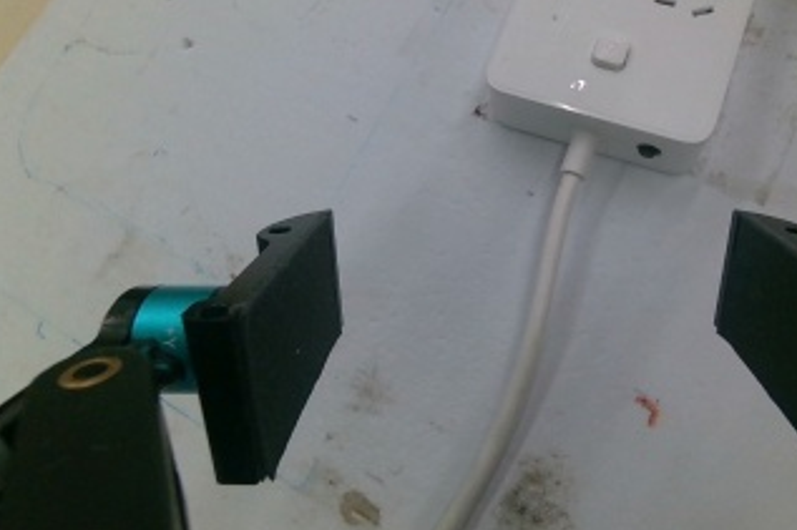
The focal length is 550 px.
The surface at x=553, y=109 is 1.1 inches above the table.
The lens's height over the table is 8.0 inches.
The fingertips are 3.7 inches off the table.
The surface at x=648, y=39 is 1.2 inches above the table.
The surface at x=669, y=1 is 1.1 inches above the table.
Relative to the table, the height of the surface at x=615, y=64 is 1.2 inches.
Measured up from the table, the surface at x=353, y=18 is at 0.0 inches.
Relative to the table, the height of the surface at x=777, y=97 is 0.0 inches.
